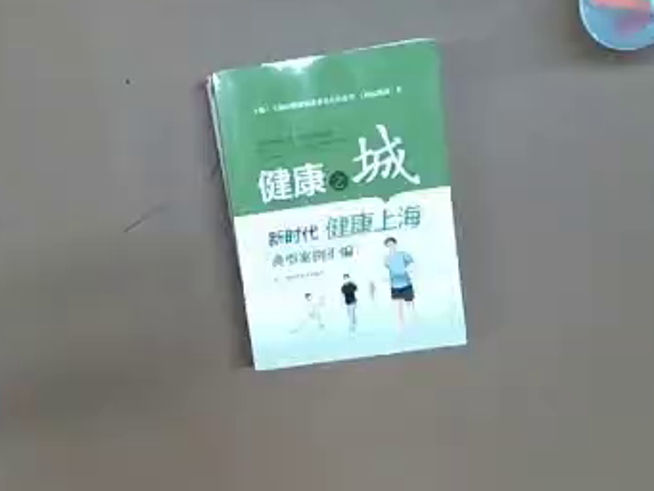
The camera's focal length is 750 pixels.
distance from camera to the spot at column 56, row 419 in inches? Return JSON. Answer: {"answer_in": 24.3}
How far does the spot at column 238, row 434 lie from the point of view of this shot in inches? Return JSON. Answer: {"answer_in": 25.3}
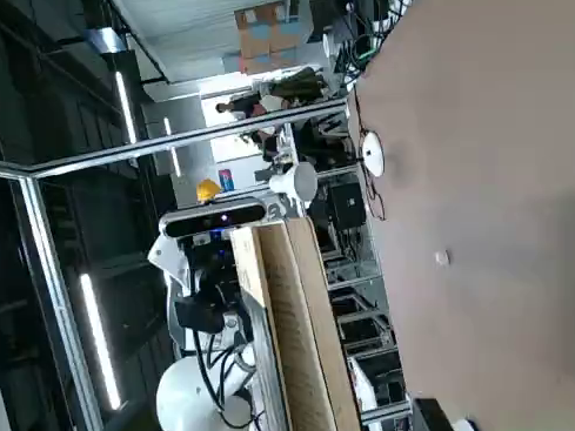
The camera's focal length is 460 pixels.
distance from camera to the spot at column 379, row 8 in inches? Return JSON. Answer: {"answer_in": 42.5}
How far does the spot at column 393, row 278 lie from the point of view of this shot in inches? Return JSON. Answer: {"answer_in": 60.9}
